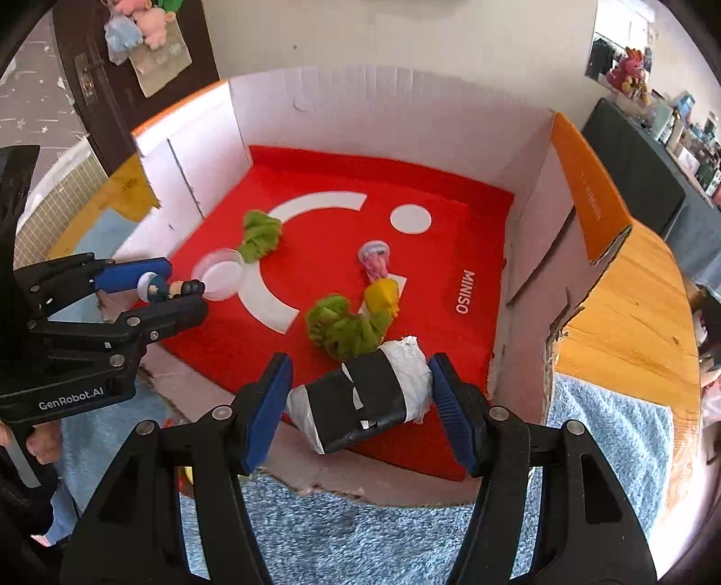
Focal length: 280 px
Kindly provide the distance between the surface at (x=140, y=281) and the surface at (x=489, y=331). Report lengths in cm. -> 22.6 centimeters
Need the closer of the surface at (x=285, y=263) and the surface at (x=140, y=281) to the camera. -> the surface at (x=140, y=281)
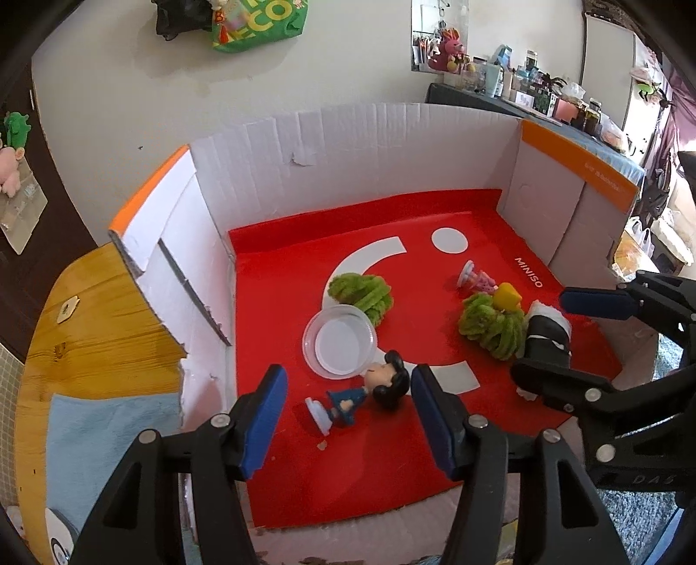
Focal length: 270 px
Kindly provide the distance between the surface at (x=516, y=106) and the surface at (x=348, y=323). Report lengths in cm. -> 112.7 centimeters
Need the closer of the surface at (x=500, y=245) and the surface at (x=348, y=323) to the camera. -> the surface at (x=348, y=323)
